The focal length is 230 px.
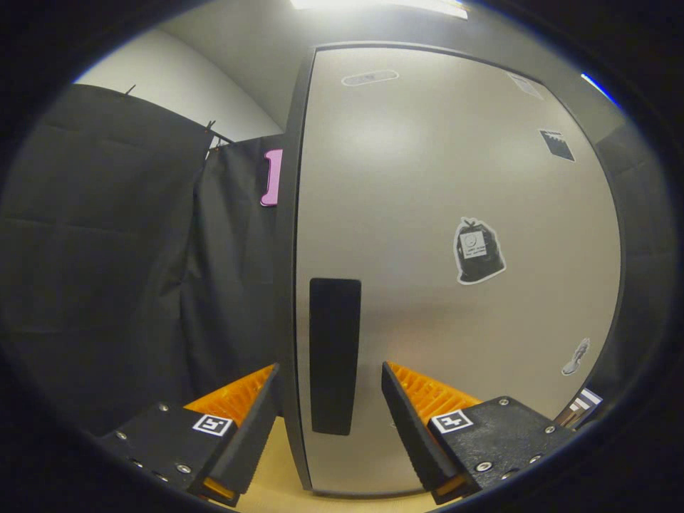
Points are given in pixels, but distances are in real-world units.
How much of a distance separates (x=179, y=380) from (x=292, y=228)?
3.655 feet

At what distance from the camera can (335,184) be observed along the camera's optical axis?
142mm

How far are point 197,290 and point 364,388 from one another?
0.962 m

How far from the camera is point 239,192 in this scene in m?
0.930

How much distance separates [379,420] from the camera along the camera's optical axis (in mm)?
131

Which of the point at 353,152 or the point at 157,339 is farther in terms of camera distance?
the point at 157,339

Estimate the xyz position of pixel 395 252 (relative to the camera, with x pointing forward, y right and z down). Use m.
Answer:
(0.137, 0.032, -0.003)

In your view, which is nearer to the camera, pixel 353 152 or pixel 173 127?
pixel 353 152

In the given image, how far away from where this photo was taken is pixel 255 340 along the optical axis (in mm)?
818

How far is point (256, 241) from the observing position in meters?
0.906

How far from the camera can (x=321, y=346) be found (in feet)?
0.440

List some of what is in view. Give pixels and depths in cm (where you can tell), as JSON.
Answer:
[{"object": "dark tied bag", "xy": [477, 251], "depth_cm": 13.1}, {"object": "small dark square", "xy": [556, 144]}, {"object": "cabinet door", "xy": [444, 179], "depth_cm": 13.4}, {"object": "dark handle", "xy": [334, 355], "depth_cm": 13.3}, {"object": "light wooden table", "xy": [273, 484]}]

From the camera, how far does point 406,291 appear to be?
0.136 m

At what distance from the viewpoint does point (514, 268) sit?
0.127m

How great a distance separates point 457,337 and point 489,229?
0.274 ft

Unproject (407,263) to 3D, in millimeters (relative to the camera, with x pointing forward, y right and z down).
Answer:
(136, 39, 4)

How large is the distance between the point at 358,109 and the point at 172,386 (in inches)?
48.83
